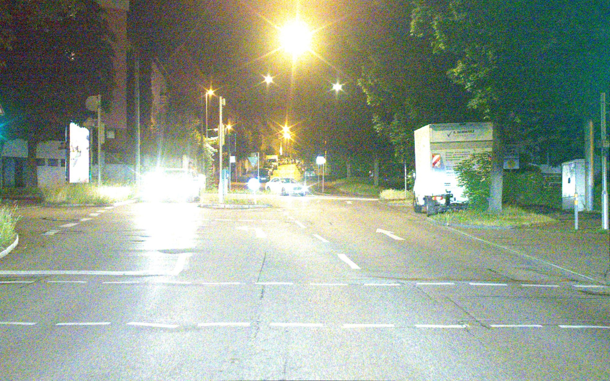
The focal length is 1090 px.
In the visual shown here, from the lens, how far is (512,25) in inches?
1131

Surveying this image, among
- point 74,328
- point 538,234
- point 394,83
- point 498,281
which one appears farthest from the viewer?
point 394,83

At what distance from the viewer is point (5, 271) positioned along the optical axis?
1602 centimetres

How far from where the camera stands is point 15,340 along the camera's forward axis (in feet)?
31.9

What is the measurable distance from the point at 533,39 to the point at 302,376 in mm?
22446

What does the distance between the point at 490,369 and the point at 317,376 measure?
1413 millimetres

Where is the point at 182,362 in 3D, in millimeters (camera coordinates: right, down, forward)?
(-948, 1381, 8601)

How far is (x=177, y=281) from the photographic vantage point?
48.5 ft

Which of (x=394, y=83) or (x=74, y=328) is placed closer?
(x=74, y=328)

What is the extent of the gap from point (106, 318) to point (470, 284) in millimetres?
5541

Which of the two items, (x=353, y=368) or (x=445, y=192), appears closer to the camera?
(x=353, y=368)

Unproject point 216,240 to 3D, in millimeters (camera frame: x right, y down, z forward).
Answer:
(-1826, 1127, 22877)

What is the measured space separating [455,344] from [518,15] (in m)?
22.2

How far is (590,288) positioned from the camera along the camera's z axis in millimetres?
14509

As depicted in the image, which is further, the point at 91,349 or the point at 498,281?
the point at 498,281

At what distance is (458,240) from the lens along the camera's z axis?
24.4m

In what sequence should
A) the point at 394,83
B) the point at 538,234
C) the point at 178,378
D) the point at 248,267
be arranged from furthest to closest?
the point at 394,83 > the point at 538,234 > the point at 248,267 > the point at 178,378

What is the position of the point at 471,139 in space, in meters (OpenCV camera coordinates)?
(5.35, -1.48, 34.69)

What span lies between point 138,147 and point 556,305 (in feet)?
203

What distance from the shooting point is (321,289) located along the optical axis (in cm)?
1405

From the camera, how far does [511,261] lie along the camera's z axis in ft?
61.7

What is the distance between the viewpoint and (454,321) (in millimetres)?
11071

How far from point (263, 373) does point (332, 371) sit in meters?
0.57
